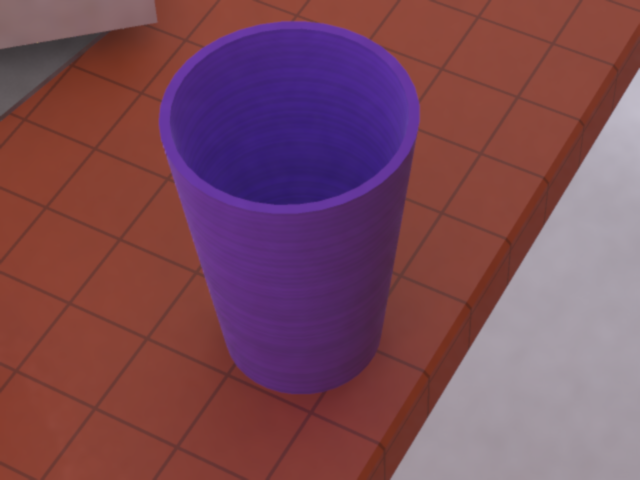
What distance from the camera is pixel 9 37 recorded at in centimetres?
62.3

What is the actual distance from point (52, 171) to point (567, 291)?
1.078m

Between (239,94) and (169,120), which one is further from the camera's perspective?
(239,94)

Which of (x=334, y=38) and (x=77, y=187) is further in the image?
(x=77, y=187)

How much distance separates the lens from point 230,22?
65.2 centimetres

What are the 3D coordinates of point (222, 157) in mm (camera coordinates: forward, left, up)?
(525, 29, 25)

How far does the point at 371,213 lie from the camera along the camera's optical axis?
0.475m

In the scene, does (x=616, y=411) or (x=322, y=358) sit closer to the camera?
(x=322, y=358)

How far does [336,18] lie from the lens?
2.137 feet

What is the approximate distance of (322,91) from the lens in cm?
51.9

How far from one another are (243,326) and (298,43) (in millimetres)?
86

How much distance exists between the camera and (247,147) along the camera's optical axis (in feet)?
1.741

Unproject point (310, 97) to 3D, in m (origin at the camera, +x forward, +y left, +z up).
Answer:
(0.521, 0.003, 0.043)

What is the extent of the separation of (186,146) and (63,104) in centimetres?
13.9

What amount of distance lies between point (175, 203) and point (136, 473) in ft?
0.351

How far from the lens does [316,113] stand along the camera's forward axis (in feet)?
1.724

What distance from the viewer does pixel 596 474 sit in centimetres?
151.0
